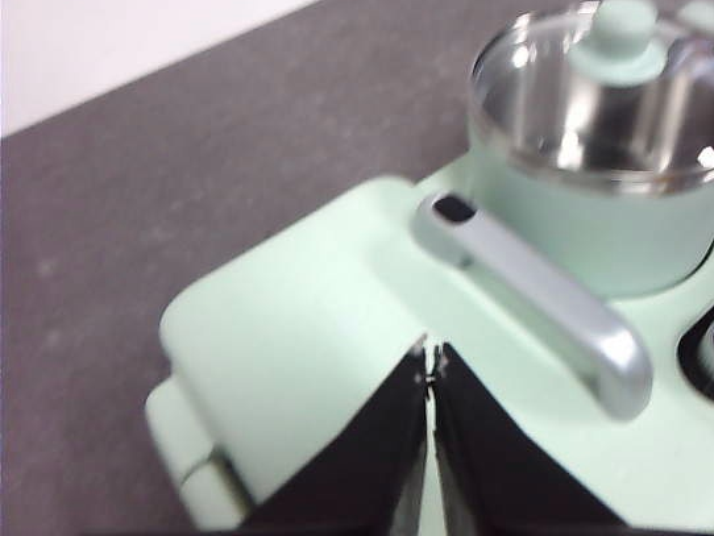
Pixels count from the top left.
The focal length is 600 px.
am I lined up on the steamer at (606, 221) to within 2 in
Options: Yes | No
No

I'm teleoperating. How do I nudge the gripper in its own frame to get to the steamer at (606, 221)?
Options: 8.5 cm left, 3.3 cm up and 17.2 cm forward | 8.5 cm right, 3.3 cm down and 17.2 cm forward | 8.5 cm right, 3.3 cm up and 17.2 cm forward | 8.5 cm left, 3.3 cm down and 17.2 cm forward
8.5 cm right, 3.3 cm down and 17.2 cm forward

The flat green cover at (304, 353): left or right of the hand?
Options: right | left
left

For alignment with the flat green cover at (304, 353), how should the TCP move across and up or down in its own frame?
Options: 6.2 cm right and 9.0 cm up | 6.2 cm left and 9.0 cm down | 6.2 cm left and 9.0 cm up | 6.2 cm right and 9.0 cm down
6.2 cm left and 9.0 cm down

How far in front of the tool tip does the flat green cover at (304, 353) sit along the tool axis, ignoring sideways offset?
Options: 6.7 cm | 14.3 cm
14.3 cm

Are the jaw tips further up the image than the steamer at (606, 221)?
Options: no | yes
no

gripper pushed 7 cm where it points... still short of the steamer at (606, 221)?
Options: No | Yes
Yes

